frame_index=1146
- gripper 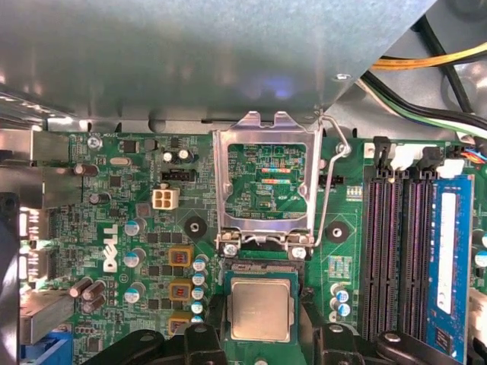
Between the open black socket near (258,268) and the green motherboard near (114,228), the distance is 8.1 centimetres.
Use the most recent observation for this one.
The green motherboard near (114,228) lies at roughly 16.3 centimetres from the camera.
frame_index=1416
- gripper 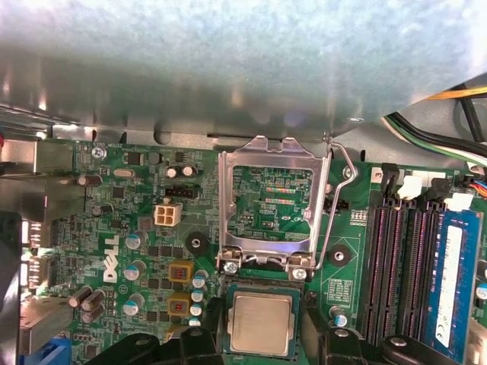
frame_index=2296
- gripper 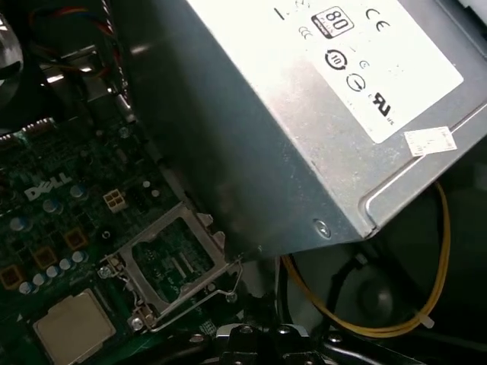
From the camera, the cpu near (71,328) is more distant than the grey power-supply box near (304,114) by 9.0 centimetres.
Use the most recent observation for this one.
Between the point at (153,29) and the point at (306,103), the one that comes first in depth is the point at (306,103).
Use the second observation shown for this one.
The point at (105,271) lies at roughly 16.5 centimetres from the camera.
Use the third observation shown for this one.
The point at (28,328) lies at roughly 16.5 centimetres from the camera.
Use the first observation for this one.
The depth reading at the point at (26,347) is 15.2 centimetres.
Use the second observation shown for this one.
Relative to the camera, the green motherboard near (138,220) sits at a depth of 15.9 centimetres.
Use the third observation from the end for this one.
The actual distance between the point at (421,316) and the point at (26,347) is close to 20.0 centimetres.
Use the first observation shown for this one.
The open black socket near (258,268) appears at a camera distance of 15.6 centimetres.
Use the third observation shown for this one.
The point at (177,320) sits 18.4 centimetres from the camera.
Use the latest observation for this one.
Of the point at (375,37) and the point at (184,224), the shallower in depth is the point at (375,37).
